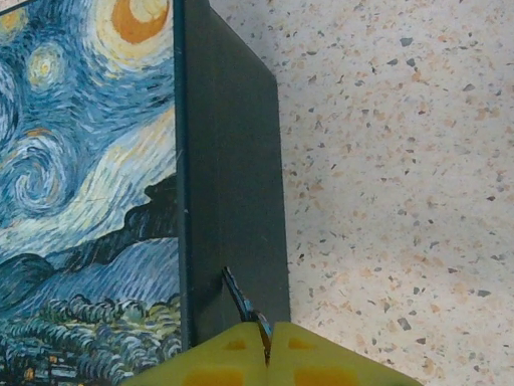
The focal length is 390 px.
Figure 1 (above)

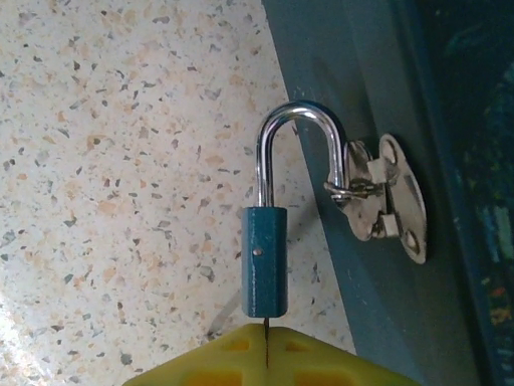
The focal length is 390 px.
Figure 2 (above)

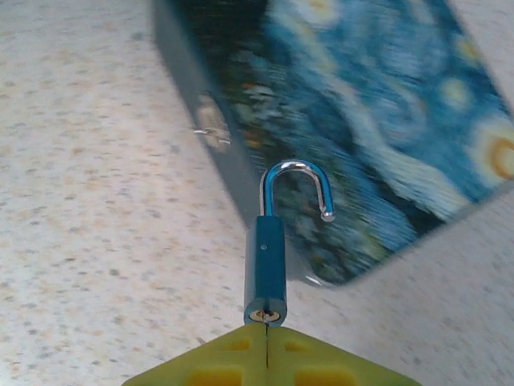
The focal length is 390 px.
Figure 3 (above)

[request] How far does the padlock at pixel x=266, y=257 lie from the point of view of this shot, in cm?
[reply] The camera is 8.9 cm from the padlock at pixel x=266, y=257.
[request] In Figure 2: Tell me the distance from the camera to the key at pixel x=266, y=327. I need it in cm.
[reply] 8.6 cm.
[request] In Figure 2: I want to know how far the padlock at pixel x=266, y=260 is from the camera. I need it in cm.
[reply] Maybe 8.6 cm.
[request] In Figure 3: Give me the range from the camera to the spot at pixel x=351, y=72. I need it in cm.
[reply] Depth: 17.1 cm.
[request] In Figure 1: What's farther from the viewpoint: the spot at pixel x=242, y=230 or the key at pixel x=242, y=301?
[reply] The spot at pixel x=242, y=230 lies farther out.
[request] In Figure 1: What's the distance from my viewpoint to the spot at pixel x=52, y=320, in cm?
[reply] 10.6 cm, roughly.
